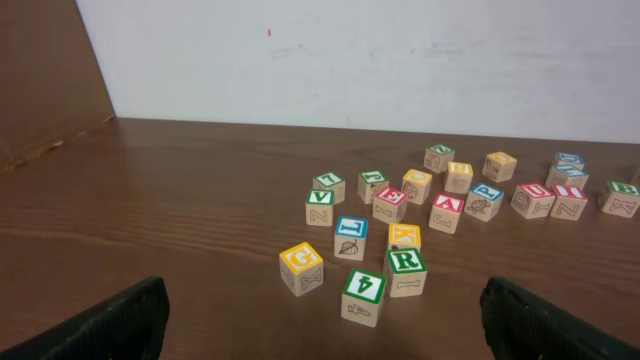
> Tell me how wide the yellow-faced cube at (x=501, y=163) is.
Edge to edge, the yellow-faced cube at (x=501, y=163) spans 1.6 inches.
> please estimate depth for the yellow-faced cube at (x=501, y=163)
Seen from the camera, the yellow-faced cube at (x=501, y=163) lies at a depth of 17.2 inches.
